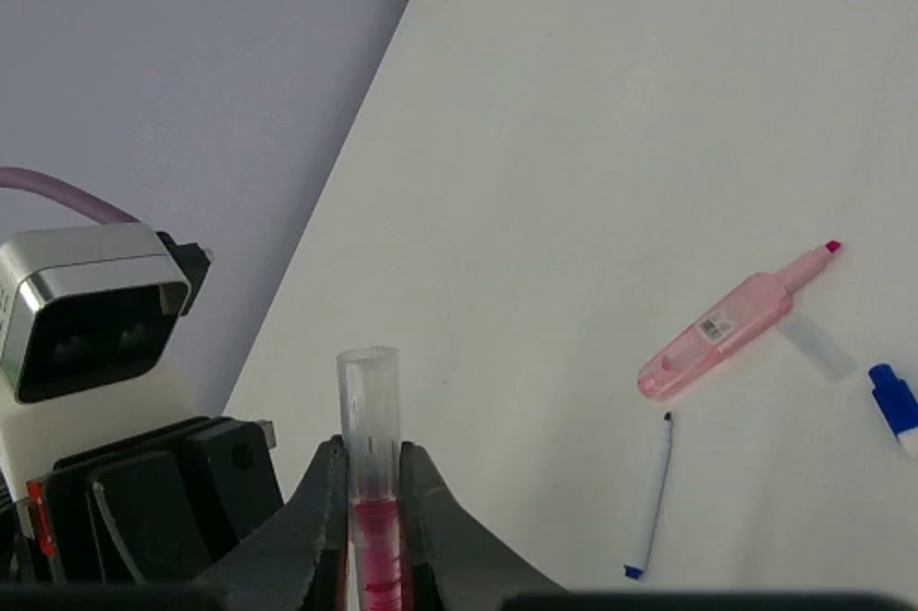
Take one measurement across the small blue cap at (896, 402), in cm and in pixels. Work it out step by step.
True size ≈ 3.0 cm
Endpoints: (876, 367), (911, 427)
Apparent size = √((911 − 876)² + (427 − 367)²) = 69 px
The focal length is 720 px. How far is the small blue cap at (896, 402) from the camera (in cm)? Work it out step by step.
Depth = focal length × true size ÷ apparent size = 720 × 3.0 ÷ 69 = 31.3 cm
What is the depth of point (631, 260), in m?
0.440
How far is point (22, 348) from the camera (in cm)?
17.2
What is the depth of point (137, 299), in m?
0.183
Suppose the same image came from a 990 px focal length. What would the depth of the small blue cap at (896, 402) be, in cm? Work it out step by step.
Depth = focal length × true size ÷ apparent size = 990 × 3.0 ÷ 69 = 43.0 cm
